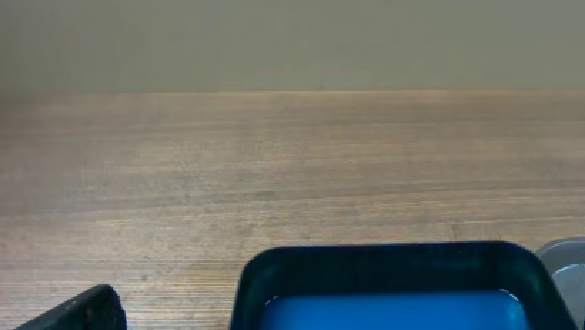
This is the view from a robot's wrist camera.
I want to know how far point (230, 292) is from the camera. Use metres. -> 0.334 metres
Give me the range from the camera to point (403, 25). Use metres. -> 0.561 metres
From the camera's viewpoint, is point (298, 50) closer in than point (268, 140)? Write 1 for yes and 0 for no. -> 0
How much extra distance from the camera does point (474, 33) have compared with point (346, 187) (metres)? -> 0.128 metres
